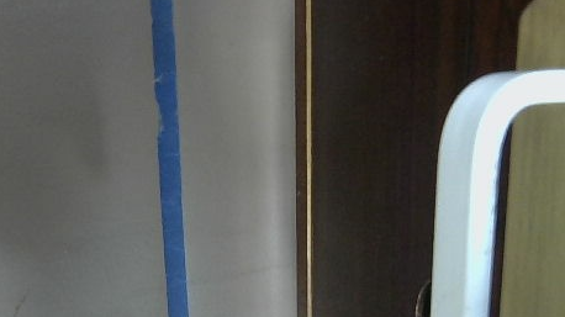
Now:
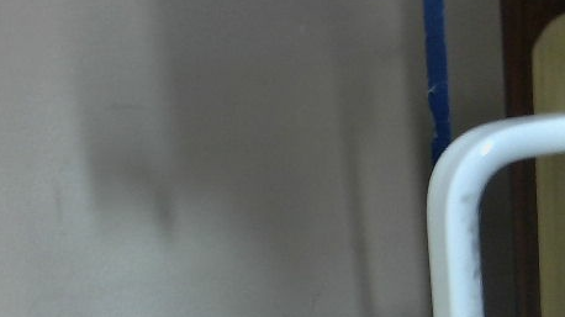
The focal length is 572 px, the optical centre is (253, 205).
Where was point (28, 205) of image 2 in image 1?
out of view
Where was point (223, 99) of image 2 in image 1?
out of view
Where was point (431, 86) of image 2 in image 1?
[157, 76]
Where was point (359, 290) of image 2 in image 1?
[74, 294]
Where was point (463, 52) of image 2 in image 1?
[192, 43]
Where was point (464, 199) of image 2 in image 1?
moved
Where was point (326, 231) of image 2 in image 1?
[33, 227]
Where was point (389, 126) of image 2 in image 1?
[110, 114]
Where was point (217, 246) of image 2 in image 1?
out of view
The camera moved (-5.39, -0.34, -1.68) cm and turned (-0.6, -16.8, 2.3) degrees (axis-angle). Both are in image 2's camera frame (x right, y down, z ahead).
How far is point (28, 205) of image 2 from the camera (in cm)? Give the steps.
Match in image 1: out of view, so can't triangulate
Estimated depth ≈ 25.8 cm
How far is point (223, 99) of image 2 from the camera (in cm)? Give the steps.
Match in image 1: out of view, so can't triangulate
Estimated depth ≈ 26.0 cm
